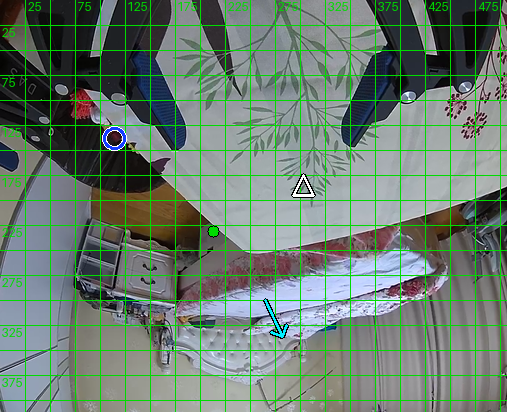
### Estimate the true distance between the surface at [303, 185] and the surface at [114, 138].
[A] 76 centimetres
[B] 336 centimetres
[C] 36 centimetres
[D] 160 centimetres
[C] 36 centimetres

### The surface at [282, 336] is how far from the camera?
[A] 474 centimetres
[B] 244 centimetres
[B] 244 centimetres

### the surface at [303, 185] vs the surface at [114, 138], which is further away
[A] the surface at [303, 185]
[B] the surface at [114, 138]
[B] the surface at [114, 138]

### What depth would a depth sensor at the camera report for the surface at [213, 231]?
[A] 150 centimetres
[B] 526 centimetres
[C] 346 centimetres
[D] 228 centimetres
[A] 150 centimetres

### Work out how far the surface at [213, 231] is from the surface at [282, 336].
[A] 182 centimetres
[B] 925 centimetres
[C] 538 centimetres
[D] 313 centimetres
[A] 182 centimetres

